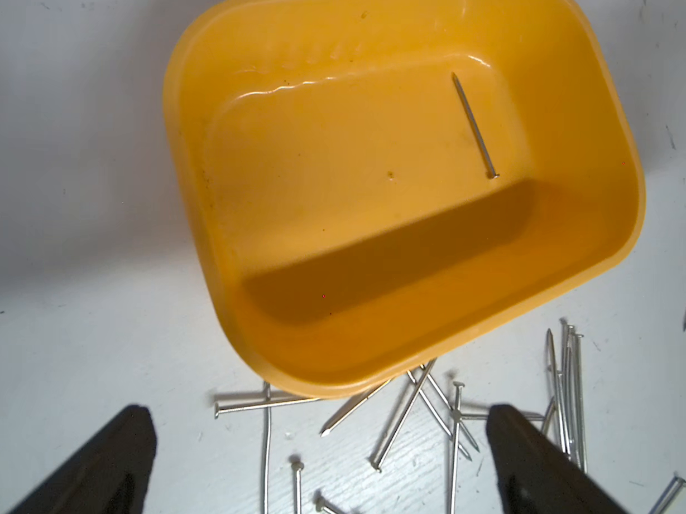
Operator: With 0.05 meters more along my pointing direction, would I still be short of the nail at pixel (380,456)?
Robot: yep
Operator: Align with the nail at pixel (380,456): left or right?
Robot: Right, that's it.
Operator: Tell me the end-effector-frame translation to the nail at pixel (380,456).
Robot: Move the gripper 0.031 meters right, 0.121 meters down and 0.066 meters forward.
